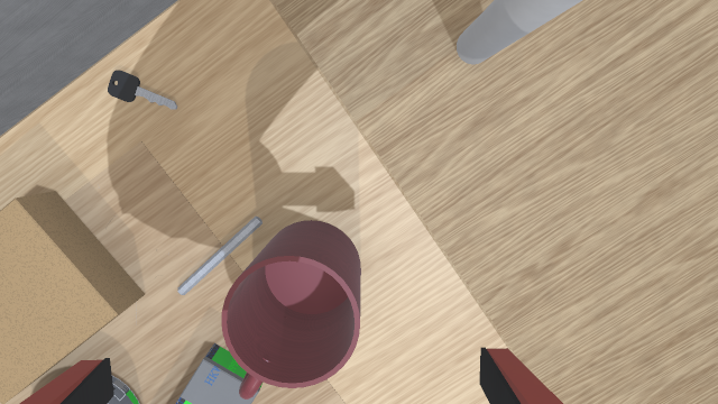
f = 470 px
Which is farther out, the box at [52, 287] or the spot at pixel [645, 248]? Between the box at [52, 287] and the spot at pixel [645, 248], the object deeper in the scene is the spot at pixel [645, 248].
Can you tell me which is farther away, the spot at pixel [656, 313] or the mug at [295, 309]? Between the spot at pixel [656, 313] and the mug at [295, 309], the one lying at greater depth is the spot at pixel [656, 313].
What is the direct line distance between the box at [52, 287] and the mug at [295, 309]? The box at [52, 287] and the mug at [295, 309] sit about 0.167 m from each other.
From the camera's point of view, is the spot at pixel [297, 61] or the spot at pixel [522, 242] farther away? Comparing the spot at pixel [297, 61] and the spot at pixel [522, 242], the more distant object is the spot at pixel [522, 242].
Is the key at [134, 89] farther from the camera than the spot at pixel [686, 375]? no
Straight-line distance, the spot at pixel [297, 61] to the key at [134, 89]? A straight line from the spot at pixel [297, 61] to the key at [134, 89] would be 0.120 m long.
